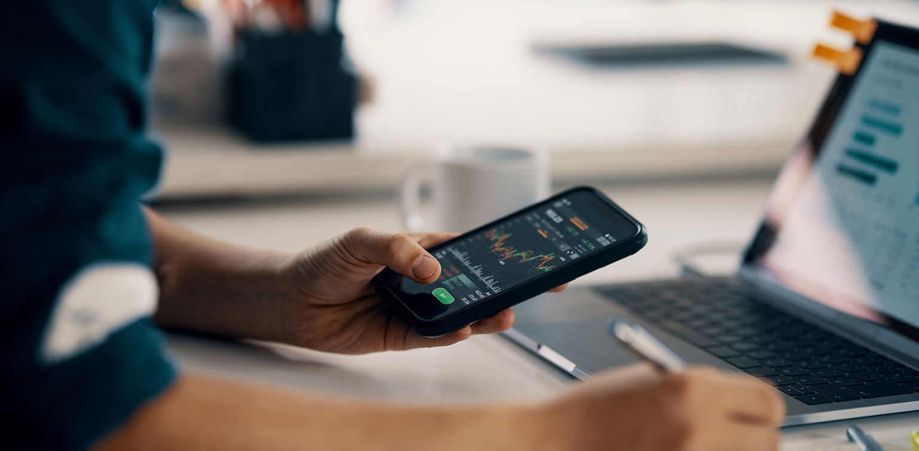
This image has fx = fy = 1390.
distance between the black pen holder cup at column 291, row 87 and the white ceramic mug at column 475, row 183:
323 millimeters
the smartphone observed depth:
796 millimeters
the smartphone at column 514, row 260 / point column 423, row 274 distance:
57 millimeters
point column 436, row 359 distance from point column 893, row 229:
299 millimeters
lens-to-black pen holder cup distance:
1211 millimeters
